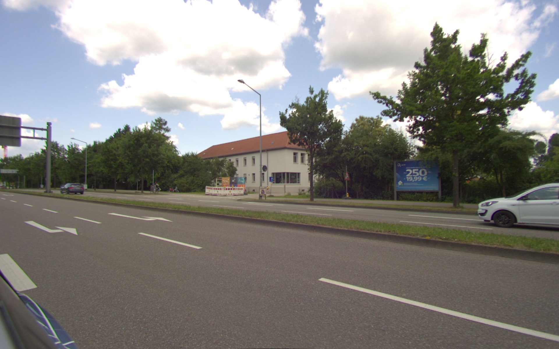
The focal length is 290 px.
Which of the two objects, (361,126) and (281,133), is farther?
(281,133)

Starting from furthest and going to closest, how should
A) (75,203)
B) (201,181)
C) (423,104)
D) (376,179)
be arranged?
(201,181), (376,179), (75,203), (423,104)

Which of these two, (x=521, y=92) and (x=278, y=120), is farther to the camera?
(x=278, y=120)

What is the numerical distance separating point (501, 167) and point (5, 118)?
146ft

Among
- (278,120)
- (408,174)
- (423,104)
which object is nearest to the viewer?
(423,104)

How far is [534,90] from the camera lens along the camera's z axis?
1472 centimetres

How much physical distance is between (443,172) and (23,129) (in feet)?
135

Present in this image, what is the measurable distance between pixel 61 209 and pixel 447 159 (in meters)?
25.9

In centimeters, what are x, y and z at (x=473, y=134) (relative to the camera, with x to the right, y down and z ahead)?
(1079, -208, 1577)

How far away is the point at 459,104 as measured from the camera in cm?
1574

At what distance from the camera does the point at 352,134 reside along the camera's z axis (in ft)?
95.0

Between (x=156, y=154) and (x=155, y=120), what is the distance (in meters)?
34.7

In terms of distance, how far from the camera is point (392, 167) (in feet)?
90.2

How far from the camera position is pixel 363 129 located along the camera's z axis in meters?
30.1

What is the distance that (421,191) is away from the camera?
25.3m

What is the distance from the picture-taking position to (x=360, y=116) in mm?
31988

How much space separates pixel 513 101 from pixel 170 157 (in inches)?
2080

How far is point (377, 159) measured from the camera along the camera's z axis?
27.2 m

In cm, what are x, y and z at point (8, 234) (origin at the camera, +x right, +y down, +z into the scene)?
(-746, 167, 812)

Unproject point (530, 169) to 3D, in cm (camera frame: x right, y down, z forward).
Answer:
(1707, -28, 1945)

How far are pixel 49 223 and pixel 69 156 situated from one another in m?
63.3

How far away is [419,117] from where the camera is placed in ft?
55.2

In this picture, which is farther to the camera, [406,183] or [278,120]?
[406,183]
